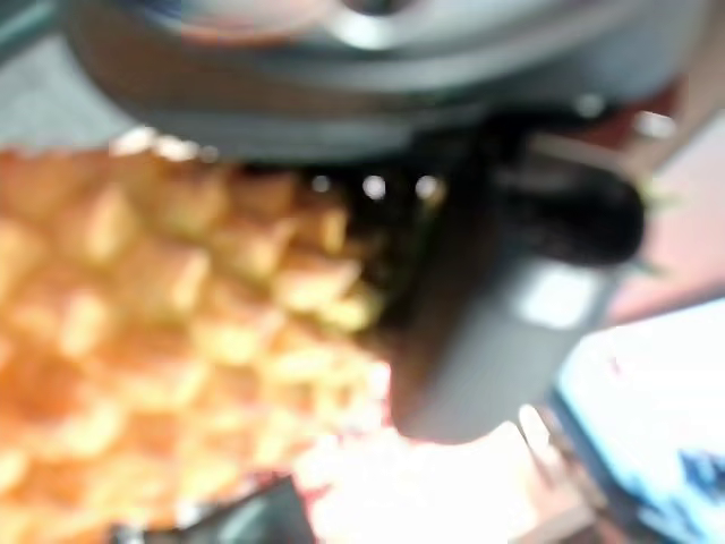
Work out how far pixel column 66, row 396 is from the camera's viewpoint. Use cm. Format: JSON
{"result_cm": 6.2}

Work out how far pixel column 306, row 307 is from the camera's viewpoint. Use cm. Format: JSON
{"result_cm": 7.1}

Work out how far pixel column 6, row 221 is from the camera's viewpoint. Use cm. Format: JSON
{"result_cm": 6.5}

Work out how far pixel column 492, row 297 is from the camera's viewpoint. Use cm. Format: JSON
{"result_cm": 5.8}

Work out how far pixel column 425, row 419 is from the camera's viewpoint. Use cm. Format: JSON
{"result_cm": 8.1}

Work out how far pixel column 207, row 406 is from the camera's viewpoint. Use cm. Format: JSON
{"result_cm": 6.5}

